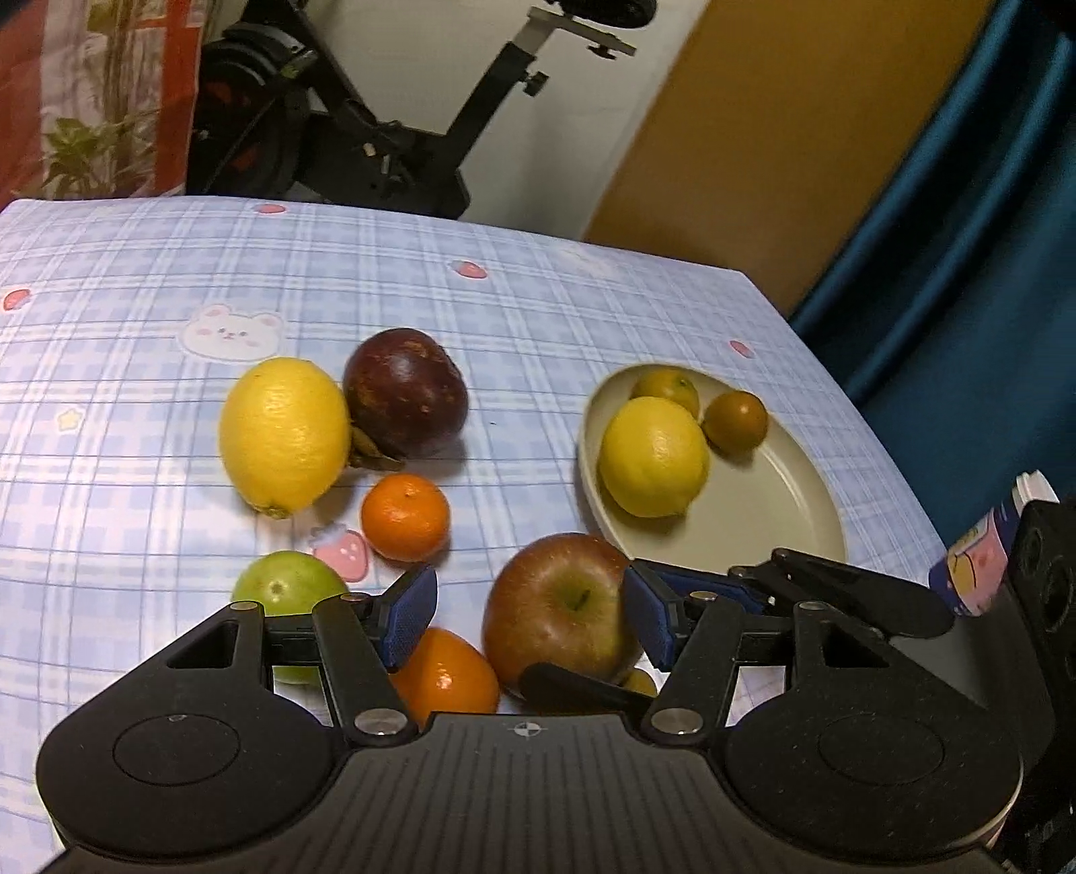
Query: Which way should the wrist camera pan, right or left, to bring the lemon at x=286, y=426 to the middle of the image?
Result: left
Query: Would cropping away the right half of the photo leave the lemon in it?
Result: yes
